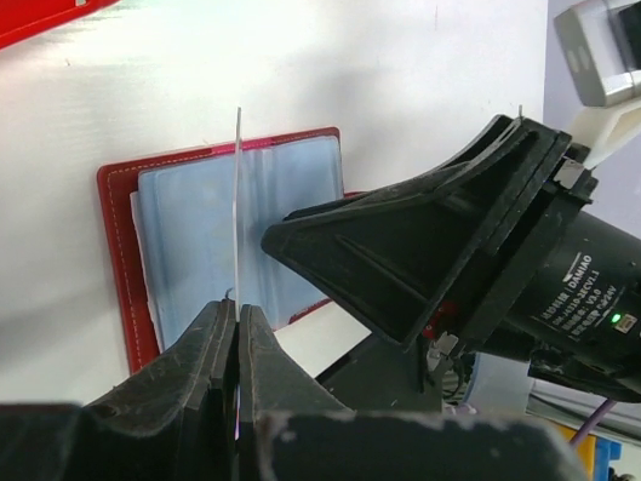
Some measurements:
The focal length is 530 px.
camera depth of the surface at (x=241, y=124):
251 mm
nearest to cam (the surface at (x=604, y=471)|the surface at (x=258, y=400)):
the surface at (x=258, y=400)
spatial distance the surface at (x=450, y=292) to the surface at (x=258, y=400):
153 mm
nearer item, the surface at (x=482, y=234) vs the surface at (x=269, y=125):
the surface at (x=482, y=234)
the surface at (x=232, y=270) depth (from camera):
246 mm
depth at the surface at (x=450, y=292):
218 mm
